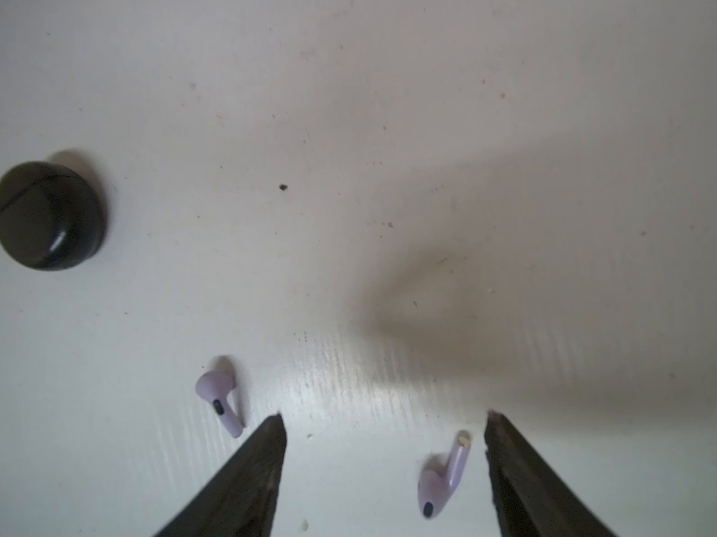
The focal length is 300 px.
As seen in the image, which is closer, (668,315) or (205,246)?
(668,315)

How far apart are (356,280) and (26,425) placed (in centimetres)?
21.3

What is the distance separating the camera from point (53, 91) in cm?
16.7

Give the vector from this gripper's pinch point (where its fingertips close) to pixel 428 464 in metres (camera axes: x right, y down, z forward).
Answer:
(0.024, 0.034, 0.039)

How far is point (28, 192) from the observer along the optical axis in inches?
5.90

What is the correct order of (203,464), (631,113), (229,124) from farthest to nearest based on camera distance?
(203,464), (229,124), (631,113)

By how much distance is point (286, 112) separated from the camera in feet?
0.444

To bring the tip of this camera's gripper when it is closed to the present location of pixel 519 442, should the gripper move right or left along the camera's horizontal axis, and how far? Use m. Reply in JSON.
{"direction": "right", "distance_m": 0.034}

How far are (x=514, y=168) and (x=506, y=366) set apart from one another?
7.6 cm

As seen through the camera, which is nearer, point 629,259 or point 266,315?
point 629,259

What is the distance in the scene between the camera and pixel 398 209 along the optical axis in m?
0.127

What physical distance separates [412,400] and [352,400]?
28 mm

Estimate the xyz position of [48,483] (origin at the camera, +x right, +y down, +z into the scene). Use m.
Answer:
(-0.177, 0.115, 0.194)

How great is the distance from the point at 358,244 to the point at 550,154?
3.30 inches

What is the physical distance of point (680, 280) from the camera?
10.2 centimetres

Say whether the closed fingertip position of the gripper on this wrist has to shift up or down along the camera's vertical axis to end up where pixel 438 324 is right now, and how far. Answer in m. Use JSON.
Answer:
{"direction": "up", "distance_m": 0.026}

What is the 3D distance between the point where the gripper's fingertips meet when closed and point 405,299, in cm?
5.1

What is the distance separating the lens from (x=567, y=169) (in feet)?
0.356

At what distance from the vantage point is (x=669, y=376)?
0.347 feet

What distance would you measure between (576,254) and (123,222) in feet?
0.689

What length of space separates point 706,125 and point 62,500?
0.352m

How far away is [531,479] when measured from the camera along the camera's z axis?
2.57 inches

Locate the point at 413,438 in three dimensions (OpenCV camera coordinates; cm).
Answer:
(2.5, 7.1, 13.5)

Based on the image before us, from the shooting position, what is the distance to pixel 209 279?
0.153 meters

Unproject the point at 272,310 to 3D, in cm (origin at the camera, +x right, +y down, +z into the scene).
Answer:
(-3.9, 1.8, 14.6)

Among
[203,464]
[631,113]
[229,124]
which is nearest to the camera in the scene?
[631,113]

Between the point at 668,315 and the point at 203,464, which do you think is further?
the point at 203,464
